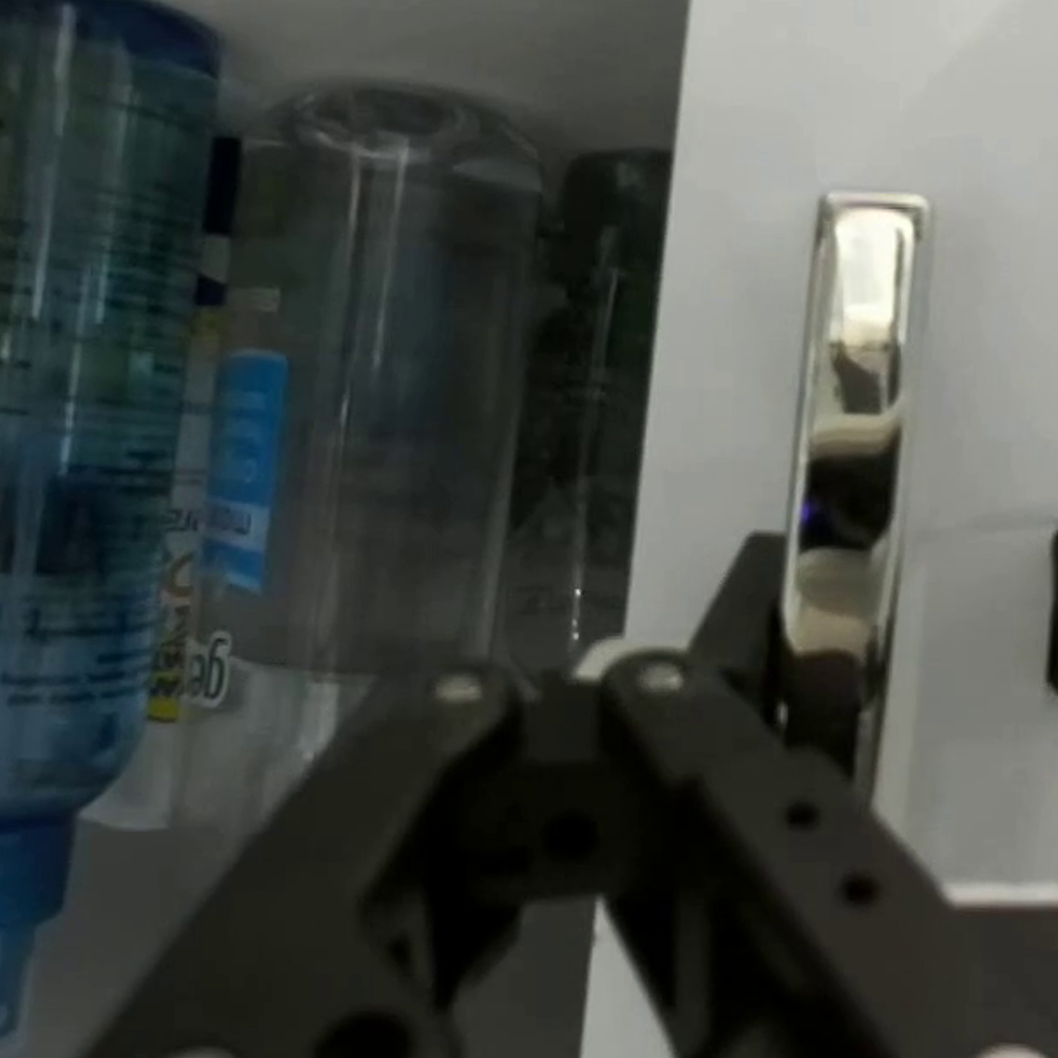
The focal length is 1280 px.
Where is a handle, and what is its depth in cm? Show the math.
Location: (842, 525)
Opposite edges: (793, 484), (899, 493)
Apparent size = sqrt((899 - 793)**2 + (493 - 484)**2) = 106 px
Physical size ~ 1.2 cm
Distance = focal length * physical size / apparent size = 1280 * 1.2 / 106 = 14.5 cm
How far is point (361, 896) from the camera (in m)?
0.093
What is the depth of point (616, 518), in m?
0.304
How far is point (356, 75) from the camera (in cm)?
26.5
